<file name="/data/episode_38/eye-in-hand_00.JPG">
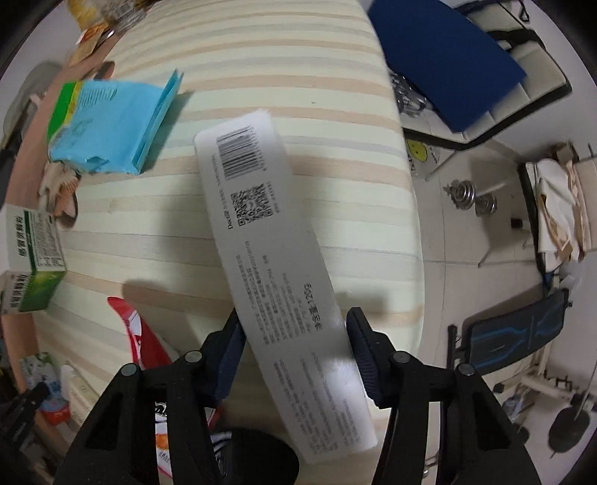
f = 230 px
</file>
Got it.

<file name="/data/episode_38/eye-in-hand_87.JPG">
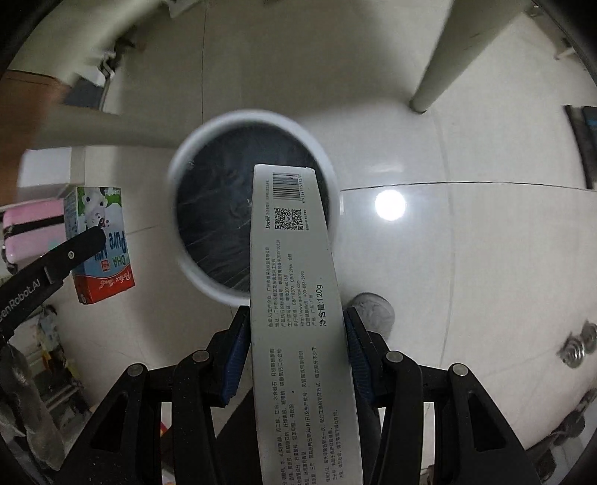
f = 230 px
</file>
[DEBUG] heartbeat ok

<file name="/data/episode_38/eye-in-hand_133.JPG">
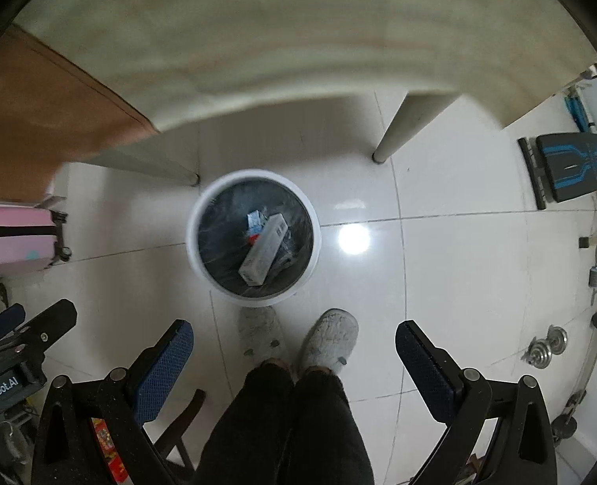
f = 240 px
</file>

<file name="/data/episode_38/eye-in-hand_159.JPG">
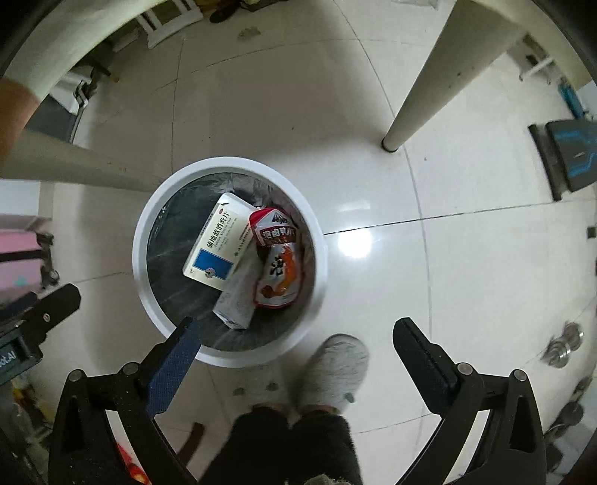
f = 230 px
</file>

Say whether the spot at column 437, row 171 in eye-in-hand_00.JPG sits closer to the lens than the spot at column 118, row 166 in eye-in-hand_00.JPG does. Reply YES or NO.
NO
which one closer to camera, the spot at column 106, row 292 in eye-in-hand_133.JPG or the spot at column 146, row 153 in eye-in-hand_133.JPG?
The spot at column 146, row 153 in eye-in-hand_133.JPG
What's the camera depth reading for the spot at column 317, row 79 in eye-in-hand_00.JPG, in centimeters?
14.5cm
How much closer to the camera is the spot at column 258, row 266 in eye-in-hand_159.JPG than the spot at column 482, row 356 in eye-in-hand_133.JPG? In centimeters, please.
30.0cm
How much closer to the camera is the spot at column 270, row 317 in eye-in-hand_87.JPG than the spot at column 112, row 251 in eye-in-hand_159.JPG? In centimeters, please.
42.5cm
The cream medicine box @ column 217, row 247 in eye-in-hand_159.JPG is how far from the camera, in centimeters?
31.3cm
